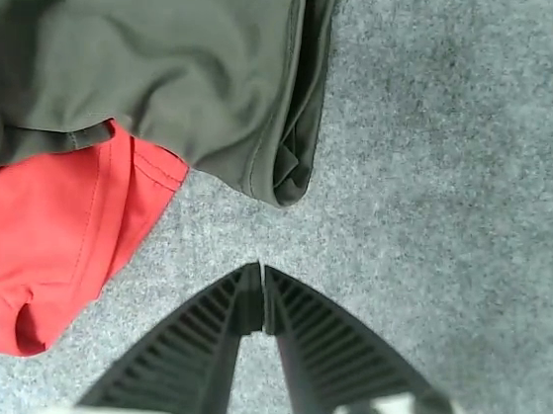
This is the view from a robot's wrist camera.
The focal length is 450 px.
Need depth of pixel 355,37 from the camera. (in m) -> 0.232
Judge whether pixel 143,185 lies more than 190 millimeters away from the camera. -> yes
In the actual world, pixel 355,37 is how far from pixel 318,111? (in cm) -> 4.3
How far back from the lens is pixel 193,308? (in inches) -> 4.3
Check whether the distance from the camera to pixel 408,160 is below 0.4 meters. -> yes
